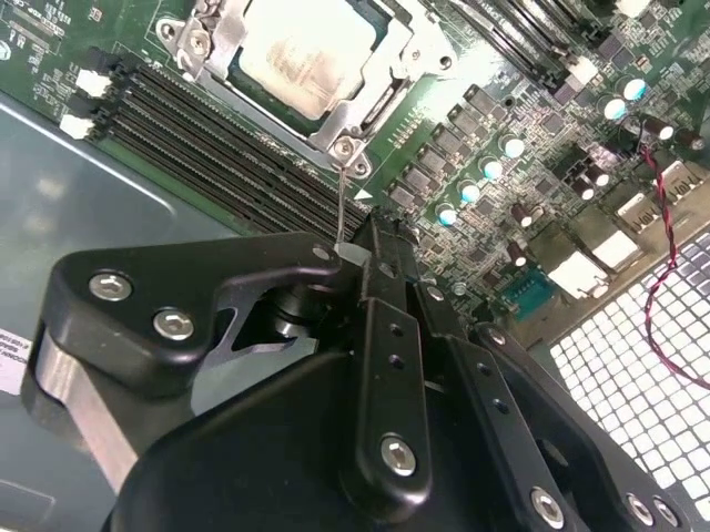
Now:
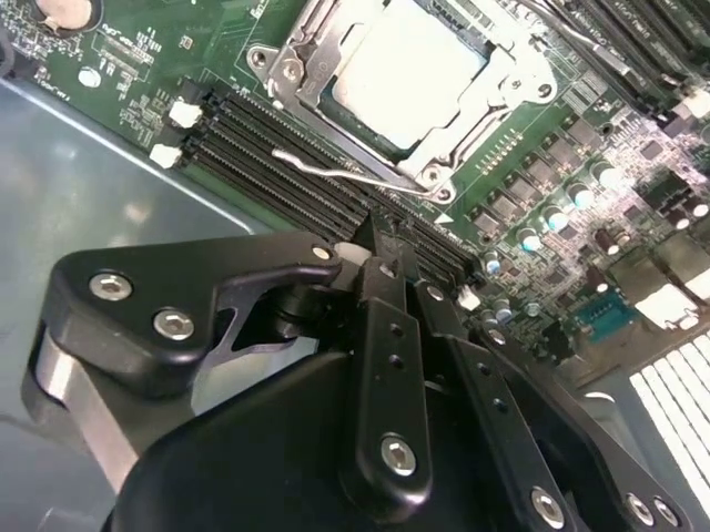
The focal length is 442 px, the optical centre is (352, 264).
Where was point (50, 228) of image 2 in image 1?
out of view
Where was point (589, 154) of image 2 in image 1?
[495, 127]
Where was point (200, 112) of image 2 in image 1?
[109, 82]
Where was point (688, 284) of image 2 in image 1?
[596, 252]
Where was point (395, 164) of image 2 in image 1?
[307, 137]
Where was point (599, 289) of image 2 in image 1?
[518, 264]
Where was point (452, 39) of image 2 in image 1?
[349, 10]
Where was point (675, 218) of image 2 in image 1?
[580, 188]
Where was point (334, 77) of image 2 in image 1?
[240, 48]
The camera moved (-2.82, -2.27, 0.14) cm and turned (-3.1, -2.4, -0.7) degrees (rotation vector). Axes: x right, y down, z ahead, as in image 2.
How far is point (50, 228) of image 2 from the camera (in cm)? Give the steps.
Same point in image 1: out of view, so can't triangulate
Depth ≈ 20.8 cm
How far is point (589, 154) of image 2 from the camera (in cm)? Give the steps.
Same point in image 1: (495, 127)
Lens distortion: small
Without the rotation = (495, 127) rotated by (3.1, 2.4, 0.7) degrees = (521, 100)
Shift in x = 521 − 589 = -68 px
Pixels from centre = 521 − 352 = 169 px
Depth = (focal length × move right − pixels from centre × move ahead) ÷ shift = (442 × (-2.82) − 169 × 0.14) ÷ (-68) = (-1246.44 − 23.66) ÷ (-68) = -1270.1 ÷ (-68) = 18.7 cm
